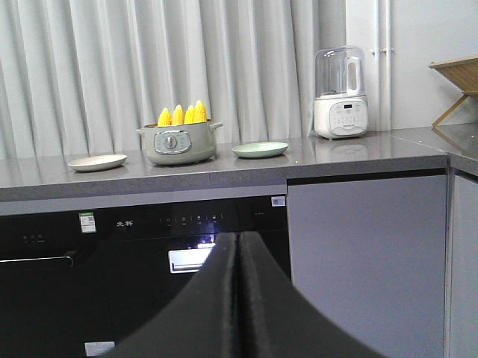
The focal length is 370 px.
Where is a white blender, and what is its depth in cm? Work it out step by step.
Pixel: (340, 117)
Edges: (340, 47), (340, 137)
Apparent size = 137 - 47 = 90 px
Actual size ~ 35.2 cm
Depth = focal length * actual size / apparent size = 370 * 35.2 / 90 = 144.7 cm
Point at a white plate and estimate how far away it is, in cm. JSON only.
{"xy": [98, 162], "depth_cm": 137.6}
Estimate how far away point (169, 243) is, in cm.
115.9
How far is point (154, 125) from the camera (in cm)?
134.0
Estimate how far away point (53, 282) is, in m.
1.196
